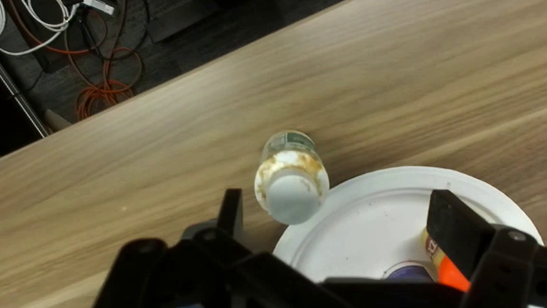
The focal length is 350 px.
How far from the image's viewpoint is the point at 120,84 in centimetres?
134.6

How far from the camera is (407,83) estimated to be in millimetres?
251

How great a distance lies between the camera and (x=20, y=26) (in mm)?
1301

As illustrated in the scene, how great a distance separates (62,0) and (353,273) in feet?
4.694

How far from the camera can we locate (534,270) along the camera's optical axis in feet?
0.337

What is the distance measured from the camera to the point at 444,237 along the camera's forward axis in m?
0.147

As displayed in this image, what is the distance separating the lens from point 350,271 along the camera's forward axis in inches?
11.26

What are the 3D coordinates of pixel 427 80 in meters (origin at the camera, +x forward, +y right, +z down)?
(0.250, 0.110, -0.053)

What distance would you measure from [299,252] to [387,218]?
74mm

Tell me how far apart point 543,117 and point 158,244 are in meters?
0.279

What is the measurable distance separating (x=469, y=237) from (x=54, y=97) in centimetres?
157.5

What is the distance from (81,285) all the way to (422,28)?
1.110 ft

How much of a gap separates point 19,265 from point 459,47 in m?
0.387

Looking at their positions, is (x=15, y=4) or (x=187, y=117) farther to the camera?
(x=15, y=4)

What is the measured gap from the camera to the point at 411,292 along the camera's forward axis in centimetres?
9.2

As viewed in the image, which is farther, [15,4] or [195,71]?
[15,4]

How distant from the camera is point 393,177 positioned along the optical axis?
0.814 ft

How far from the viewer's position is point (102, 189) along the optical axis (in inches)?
10.88

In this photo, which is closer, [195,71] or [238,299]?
[238,299]

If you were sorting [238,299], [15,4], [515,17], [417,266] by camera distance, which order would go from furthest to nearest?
1. [15,4]
2. [417,266]
3. [515,17]
4. [238,299]

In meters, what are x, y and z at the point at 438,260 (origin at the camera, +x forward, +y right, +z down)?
(0.234, 0.111, 0.071)

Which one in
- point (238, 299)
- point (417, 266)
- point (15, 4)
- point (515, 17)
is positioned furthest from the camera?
point (15, 4)

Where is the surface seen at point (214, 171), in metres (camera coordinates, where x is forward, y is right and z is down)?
(0.270, -0.046, 0.014)
